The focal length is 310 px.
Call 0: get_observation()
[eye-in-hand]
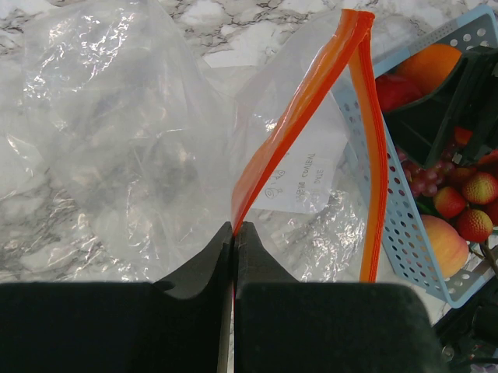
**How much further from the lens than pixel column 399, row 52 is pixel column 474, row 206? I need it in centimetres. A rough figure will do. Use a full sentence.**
The range offset of pixel column 474, row 206 beyond pixel column 399, row 52 is 7cm.

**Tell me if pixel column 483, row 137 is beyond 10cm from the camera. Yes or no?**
yes

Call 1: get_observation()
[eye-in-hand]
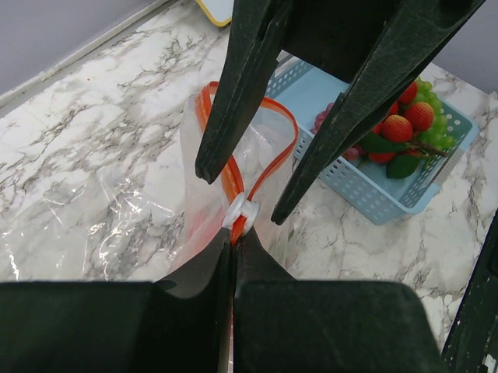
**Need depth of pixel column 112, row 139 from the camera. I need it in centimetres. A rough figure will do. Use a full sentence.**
The distance from the camera to pixel column 112, row 139 is 47cm.

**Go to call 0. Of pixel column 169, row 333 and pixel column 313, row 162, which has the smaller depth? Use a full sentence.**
Between pixel column 169, row 333 and pixel column 313, row 162, the one that comes first in depth is pixel column 169, row 333.

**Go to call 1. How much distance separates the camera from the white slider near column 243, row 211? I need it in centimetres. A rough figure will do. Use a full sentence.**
Relative to the camera, the white slider near column 243, row 211 sits at a depth of 12cm.

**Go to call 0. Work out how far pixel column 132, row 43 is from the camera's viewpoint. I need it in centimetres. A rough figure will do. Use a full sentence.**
The image puts pixel column 132, row 43 at a depth of 27cm.

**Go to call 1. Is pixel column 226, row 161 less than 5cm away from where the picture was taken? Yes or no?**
no

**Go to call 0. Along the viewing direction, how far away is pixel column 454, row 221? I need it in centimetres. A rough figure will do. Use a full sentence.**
Pixel column 454, row 221 is at a depth of 37cm.

